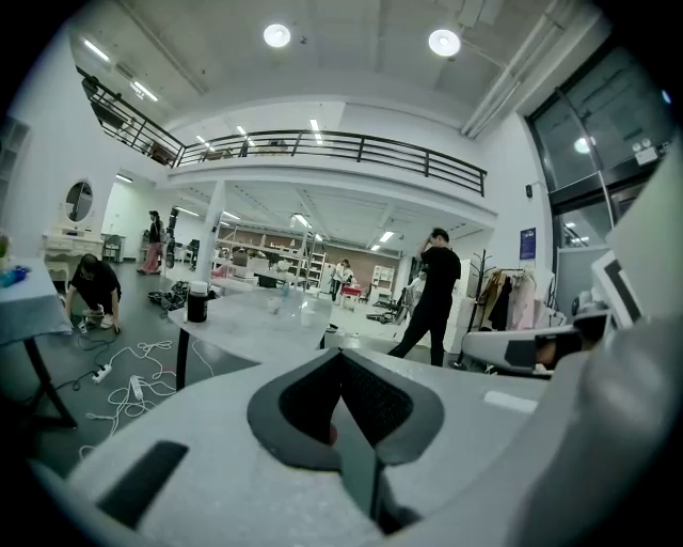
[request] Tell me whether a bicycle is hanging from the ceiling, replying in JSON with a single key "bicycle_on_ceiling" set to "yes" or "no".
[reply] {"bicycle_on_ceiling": "no"}
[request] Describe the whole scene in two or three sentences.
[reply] A wide fisheye view shows a bright, white-walled workspace with a railed mezzanine above and tall windows on the right. Several people are around the room, including one in dark clothes standing near a clothes rack and another crouching on the left near white cables on the floor. Tables, shelves and a vanity with an oval mirror furnish the space, and a dark gripper is visible in the foreground.
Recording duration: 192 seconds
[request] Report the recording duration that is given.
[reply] The recording duration is 192 seconds.
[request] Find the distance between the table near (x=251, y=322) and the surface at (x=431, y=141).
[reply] 4.29 meters
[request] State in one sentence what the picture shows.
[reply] The picture shows a fisheye view of a busy indoor studio with people, tables, a clothes rack and an upper level with a railing.
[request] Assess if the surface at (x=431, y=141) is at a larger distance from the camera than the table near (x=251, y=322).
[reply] Yes
